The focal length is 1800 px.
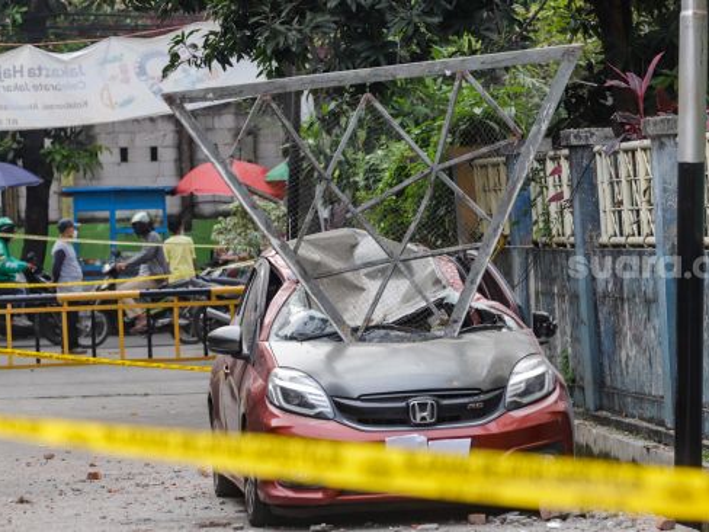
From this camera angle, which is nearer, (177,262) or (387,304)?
(387,304)

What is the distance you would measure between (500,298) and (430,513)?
180 centimetres

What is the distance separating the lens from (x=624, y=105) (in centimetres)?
1504

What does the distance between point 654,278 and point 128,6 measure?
8.05m

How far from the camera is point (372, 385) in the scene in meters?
9.64

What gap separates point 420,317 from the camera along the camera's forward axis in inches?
440

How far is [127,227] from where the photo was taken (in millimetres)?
33004

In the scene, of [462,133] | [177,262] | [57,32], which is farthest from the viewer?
[57,32]

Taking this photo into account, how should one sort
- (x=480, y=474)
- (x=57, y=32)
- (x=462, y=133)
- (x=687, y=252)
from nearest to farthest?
1. (x=480, y=474)
2. (x=687, y=252)
3. (x=462, y=133)
4. (x=57, y=32)

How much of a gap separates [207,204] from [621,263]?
26275 mm

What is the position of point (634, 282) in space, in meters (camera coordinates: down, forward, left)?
(0.11, 11.81, -1.83)

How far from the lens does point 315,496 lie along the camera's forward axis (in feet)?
31.0

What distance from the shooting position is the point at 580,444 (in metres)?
12.3

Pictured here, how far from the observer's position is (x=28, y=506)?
1110 centimetres

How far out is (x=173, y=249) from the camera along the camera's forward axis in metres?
25.4

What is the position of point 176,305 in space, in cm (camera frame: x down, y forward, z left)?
(49, 2197, 218)

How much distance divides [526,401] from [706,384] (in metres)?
1.38

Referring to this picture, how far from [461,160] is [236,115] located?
2536 centimetres

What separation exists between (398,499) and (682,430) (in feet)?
5.01

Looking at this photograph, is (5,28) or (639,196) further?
(5,28)

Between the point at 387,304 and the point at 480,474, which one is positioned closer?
the point at 480,474

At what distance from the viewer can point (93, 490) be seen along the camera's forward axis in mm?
11819

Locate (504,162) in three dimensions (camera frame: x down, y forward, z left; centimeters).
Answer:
(-83, 1433, -120)
